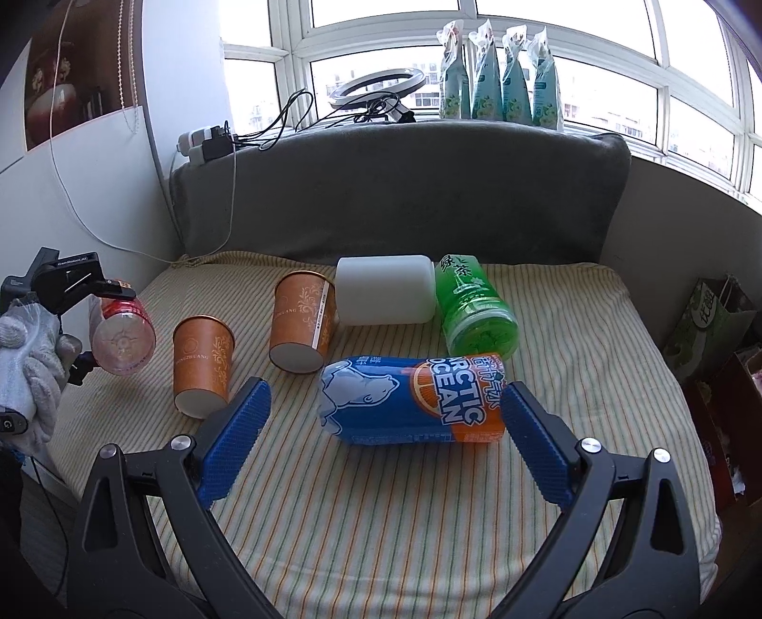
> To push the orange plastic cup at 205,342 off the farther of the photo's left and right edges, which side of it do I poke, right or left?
left
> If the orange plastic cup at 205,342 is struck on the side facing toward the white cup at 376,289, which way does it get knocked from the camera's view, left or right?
left
